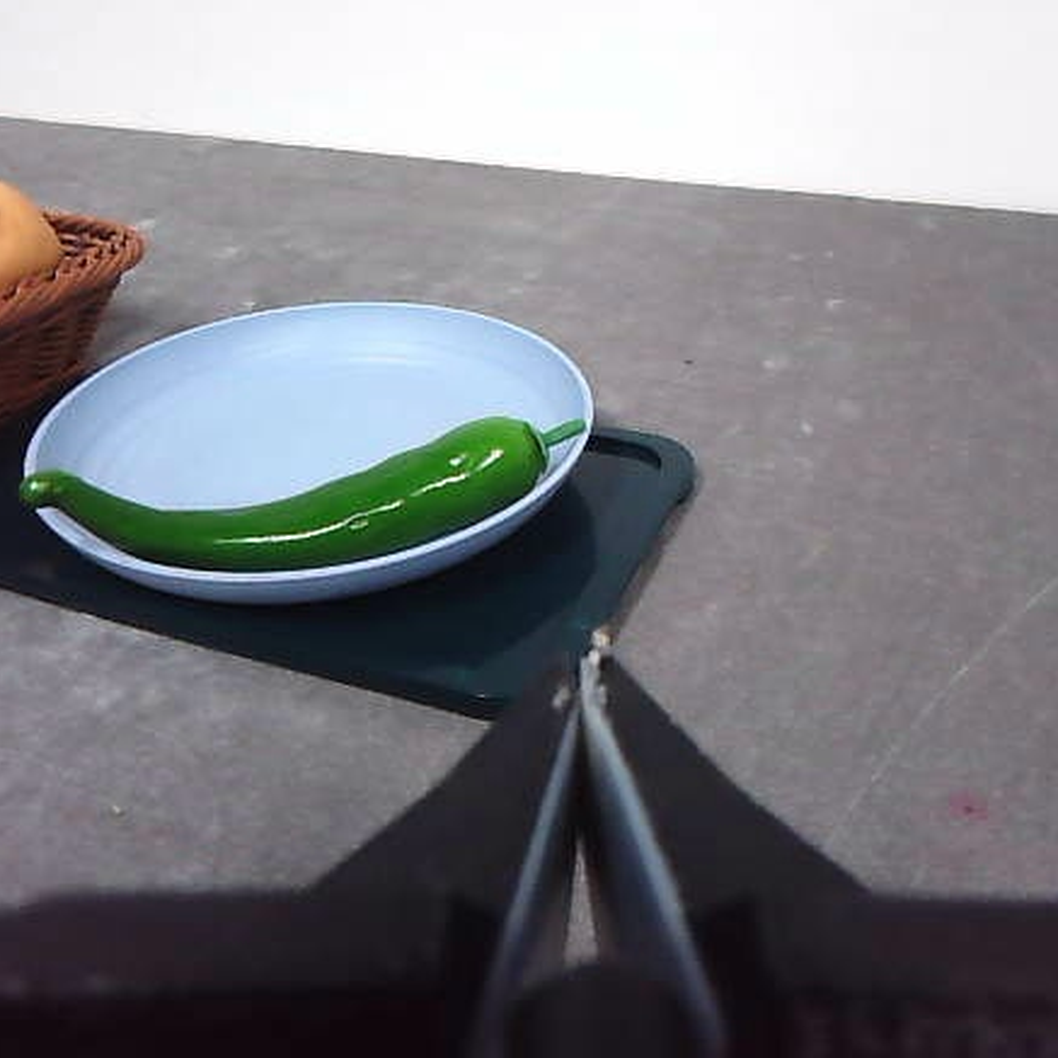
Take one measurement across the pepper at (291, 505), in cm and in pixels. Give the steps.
Physical span ≈ 14.2 cm
Edges: (87, 530), (542, 475)
Apparent span = √((542 − 87)² + (530 − 475)²) = 458 px
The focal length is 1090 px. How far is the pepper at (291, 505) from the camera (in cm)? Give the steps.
Distance = focal length × physical span / apparent span = 1090 × 14.2 / 458 = 33.8 cm
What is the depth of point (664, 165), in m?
0.761
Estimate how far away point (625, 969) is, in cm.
9.1
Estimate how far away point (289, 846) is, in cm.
27.2
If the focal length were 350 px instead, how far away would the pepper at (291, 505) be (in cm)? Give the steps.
Distance = focal length × physical span / apparent span = 350 × 14.2 / 458 = 10.9 cm
